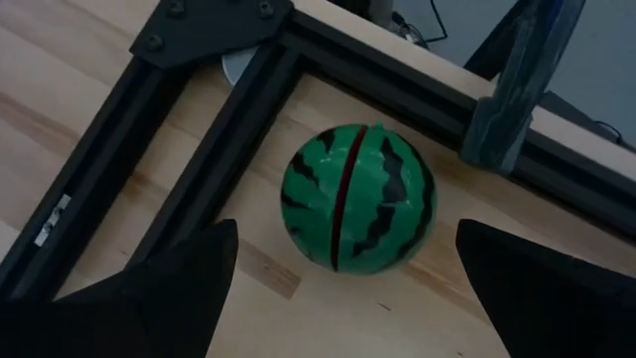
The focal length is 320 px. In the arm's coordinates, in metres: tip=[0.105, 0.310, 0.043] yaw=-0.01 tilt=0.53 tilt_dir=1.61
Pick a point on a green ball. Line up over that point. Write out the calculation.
Green ball: at (359, 197)
Spot straight below the gripper: (349, 237)
Offset right in the image ≈ 0.003 m
Offset up in the image ≈ 0.014 m
Image right, in the arm's axes = (cos(yaw), sin(yaw)) = (cos(-0.01), sin(-0.01)) = (1.000, -0.010)
Image up, in the arm's axes = (-sin(yaw), cos(yaw)) = (0.010, 1.000)
Move = offset right * image right + offset up * image up = 0.003 * (1.000, -0.010) + 0.014 * (0.010, 1.000) = (0.003, 0.014) m
Goal = tip + move = (0.105, 0.310) + (0.003, 0.014) = (0.108, 0.324) m
Length of the move = sqrt(0.003^2 + 0.014^2) = 0.014 m
Lined up already (within 0.02 m)? 0.014 < 0.02, so yes
